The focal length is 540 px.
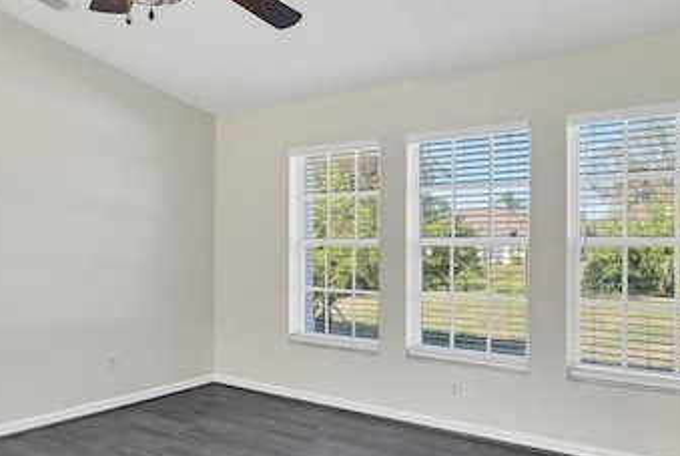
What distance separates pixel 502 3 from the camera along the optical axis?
9.59 ft

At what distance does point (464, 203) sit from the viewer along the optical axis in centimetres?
385

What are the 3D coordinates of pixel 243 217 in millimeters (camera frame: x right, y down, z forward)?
(-842, -87, 5318)

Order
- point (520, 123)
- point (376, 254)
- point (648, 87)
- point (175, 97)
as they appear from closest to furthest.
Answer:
point (648, 87)
point (520, 123)
point (376, 254)
point (175, 97)

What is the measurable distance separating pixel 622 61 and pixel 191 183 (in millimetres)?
3857

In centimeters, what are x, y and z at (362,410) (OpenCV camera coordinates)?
(20, 144, 427)

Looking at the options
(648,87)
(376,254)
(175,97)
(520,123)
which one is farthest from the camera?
(175,97)

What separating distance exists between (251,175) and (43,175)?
157 cm

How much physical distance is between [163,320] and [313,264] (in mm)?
1422

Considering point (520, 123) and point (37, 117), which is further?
point (37, 117)

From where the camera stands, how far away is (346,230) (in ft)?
15.2

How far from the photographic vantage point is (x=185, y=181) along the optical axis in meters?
5.33

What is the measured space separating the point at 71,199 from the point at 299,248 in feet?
5.81

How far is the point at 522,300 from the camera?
3507 millimetres

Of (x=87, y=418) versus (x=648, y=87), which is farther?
(x=87, y=418)

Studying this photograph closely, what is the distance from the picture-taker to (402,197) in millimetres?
4146

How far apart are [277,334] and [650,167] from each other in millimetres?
3365

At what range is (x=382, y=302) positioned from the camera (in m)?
4.22

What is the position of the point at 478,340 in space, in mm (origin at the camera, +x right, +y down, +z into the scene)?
(1007, 805, 3746)

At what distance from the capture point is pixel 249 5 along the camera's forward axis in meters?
2.38

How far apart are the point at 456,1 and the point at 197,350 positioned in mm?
3906

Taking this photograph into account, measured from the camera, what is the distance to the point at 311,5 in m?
3.37

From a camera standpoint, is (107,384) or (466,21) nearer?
(466,21)
